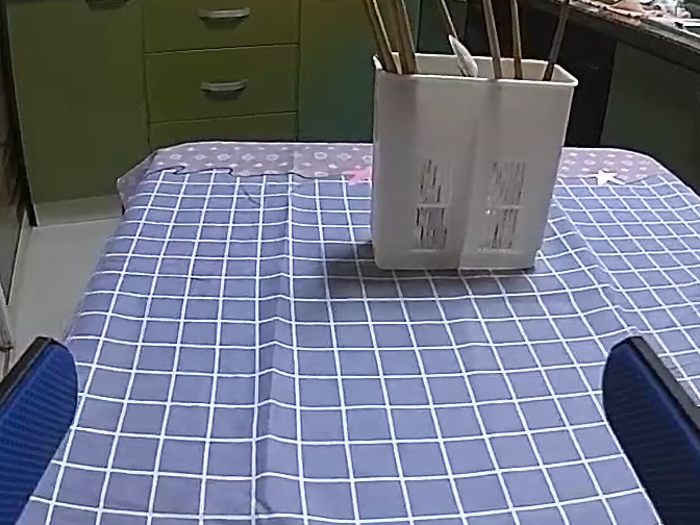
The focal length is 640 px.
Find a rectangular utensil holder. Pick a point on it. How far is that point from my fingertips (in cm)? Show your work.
Where the fingertips would meet: at (336, 335), depth ≈ 13.1 cm
Rectangular utensil holder: at (469, 164), depth ≈ 46.0 cm
Ahead = object depth − fingertip depth = 46.0 − 13.1 = 32.9 cm
Right of the fingertips ≈ 9.6 cm
Down from the fingertips ≈ -3.8 cm
Straight-line distance = √(ahead² + right² + down²) = √(32.9² + 9.6² + (-3.8)²) = 34.5 cm
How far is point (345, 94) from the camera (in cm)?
207.8
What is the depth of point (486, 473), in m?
0.313
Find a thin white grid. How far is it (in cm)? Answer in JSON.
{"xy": [396, 423], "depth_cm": 35.0}
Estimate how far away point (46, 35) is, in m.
1.684
